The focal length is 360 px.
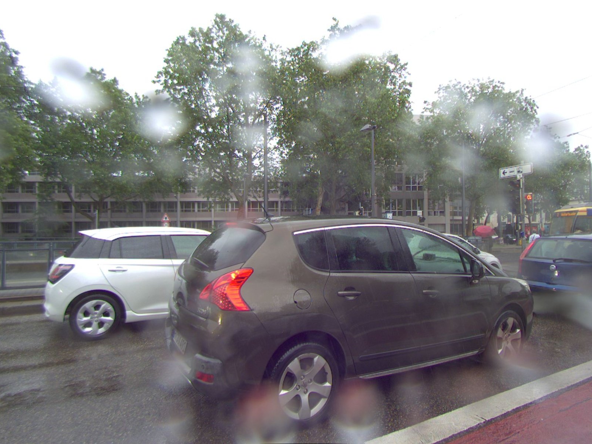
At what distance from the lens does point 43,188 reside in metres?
56.5

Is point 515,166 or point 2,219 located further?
point 2,219

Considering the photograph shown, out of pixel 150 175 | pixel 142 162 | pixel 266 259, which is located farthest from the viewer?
pixel 150 175

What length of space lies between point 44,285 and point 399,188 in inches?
2314

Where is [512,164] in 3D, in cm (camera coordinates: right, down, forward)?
(962, -243, 1589)

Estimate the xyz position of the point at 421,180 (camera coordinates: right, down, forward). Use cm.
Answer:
(1930, -615, 5534)

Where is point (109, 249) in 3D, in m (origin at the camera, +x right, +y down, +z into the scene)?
(-2.61, 0.37, 5.20)

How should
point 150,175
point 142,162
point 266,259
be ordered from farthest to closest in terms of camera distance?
point 150,175 > point 142,162 > point 266,259

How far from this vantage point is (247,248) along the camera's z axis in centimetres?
276

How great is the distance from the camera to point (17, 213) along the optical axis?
5926 cm

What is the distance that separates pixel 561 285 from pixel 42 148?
1923 inches

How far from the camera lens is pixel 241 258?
2564 mm

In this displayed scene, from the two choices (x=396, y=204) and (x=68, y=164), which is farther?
(x=396, y=204)

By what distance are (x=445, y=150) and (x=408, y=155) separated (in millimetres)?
5406

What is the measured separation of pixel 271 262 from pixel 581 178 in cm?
8175

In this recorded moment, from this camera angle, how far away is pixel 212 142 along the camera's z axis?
3252 cm

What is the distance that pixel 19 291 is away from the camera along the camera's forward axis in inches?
279

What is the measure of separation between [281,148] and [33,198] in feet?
144

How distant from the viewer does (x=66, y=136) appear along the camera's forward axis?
42916mm

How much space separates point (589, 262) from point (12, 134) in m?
33.5

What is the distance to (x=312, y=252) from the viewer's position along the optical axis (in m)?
2.90

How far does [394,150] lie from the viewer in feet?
140

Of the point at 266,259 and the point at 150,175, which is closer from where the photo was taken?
the point at 266,259
